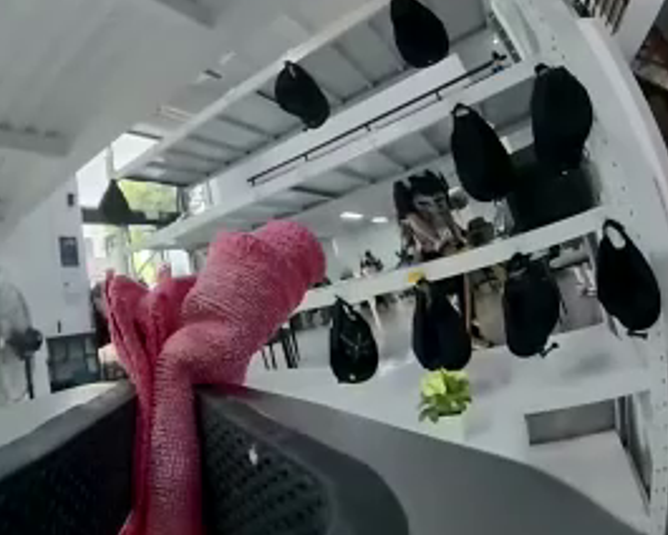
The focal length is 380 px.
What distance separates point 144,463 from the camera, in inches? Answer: About 3.6 in from the camera.
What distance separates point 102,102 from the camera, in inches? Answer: About 99.2 in from the camera.
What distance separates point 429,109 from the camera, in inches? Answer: About 44.3 in from the camera.
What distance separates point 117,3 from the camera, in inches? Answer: About 64.9 in from the camera.
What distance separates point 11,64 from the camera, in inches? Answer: About 64.6 in from the camera.
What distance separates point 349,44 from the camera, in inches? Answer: About 52.4 in from the camera.
